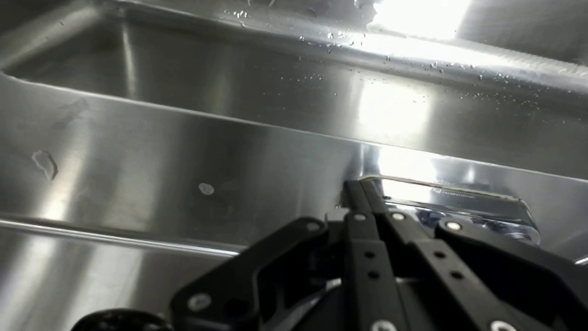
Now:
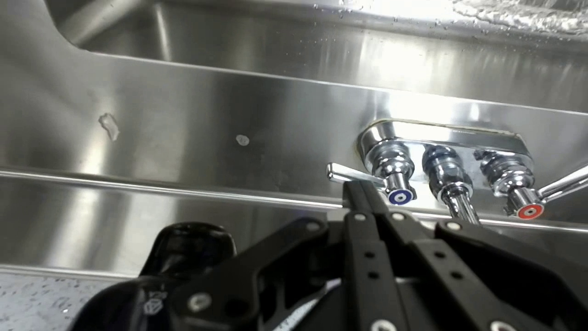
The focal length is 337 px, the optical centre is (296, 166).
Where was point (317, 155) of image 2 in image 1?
[293, 210]
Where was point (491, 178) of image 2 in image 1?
hidden
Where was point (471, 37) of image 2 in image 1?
[468, 83]
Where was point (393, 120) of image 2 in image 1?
[382, 177]
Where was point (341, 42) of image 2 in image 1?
[327, 81]
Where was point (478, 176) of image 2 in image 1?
hidden
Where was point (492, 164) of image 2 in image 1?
hidden
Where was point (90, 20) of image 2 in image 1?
[28, 40]
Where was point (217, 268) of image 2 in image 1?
on the gripper
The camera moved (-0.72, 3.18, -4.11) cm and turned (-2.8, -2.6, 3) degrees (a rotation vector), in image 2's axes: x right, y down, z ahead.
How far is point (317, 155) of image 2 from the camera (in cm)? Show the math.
Match in image 1: (293, 210)
Lens distortion: small
Corrected for the turn = (293, 210) rotated by (2.8, 2.6, -3) degrees = (310, 193)
Shift in y = 193 - 155 = 38 px
Pixels from centre = 193 - 166 = 27 px
Depth = (focal length * move down - pixels from centre * move ahead) / shift = (337 * 3.18 - 27 * (-4.11)) / 38 = (1071.66 - (-110.97)) / 38 = 1182.63 / 38 = 31.1 cm
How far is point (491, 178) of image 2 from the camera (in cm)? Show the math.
Match in image 1: hidden, so can't triangulate
Depth by eye ~ 28.9 cm
